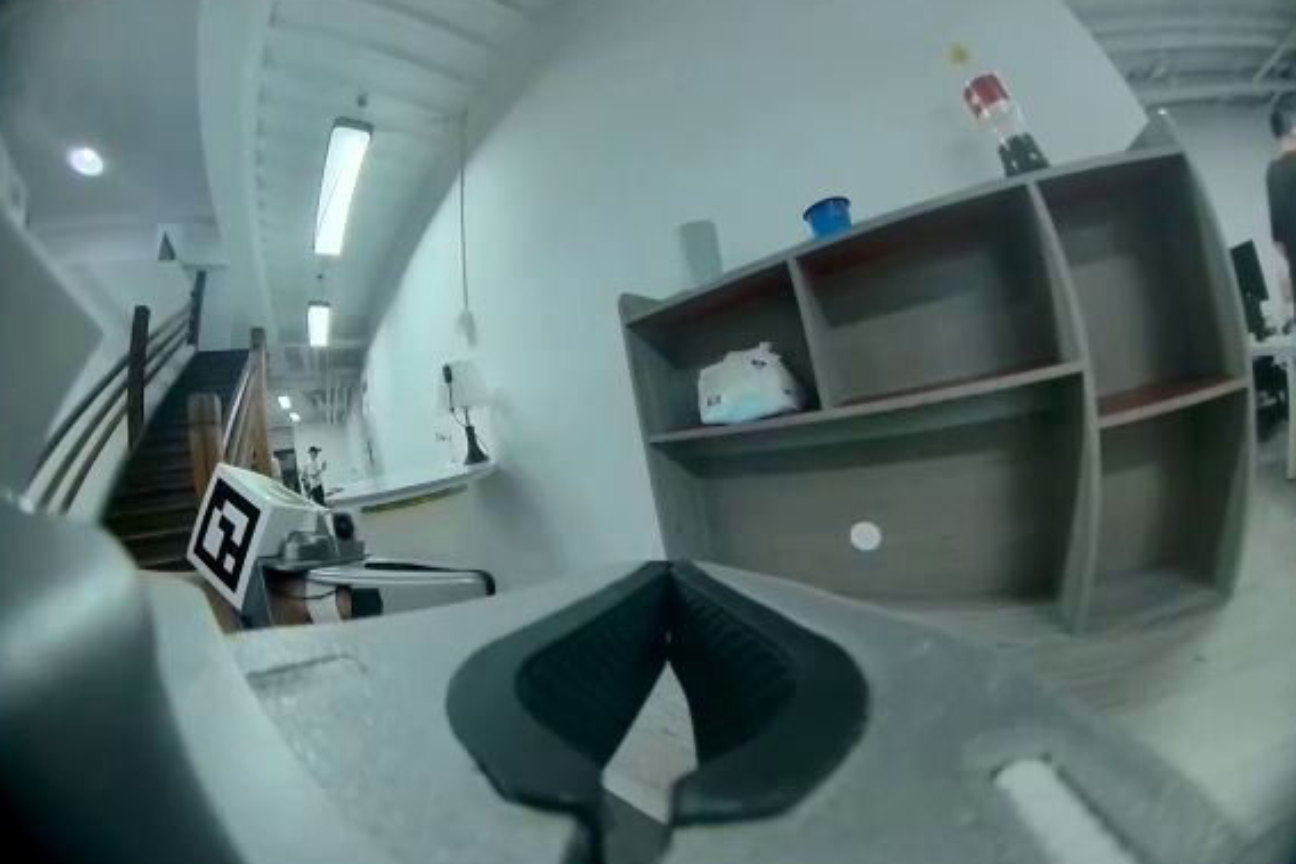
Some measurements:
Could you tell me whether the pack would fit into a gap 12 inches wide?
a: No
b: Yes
b

